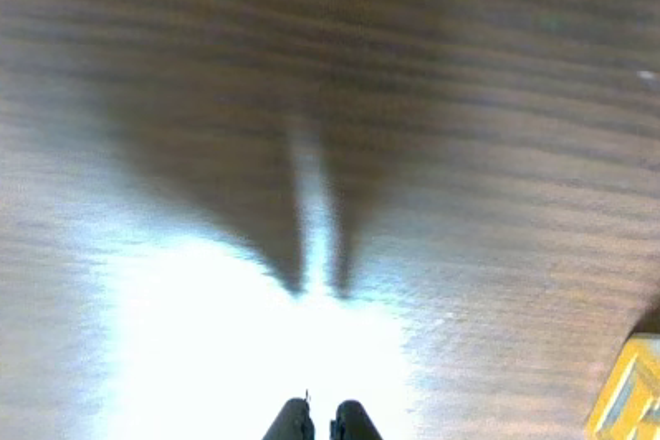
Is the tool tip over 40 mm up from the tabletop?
Nope

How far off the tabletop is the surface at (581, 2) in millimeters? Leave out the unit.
0

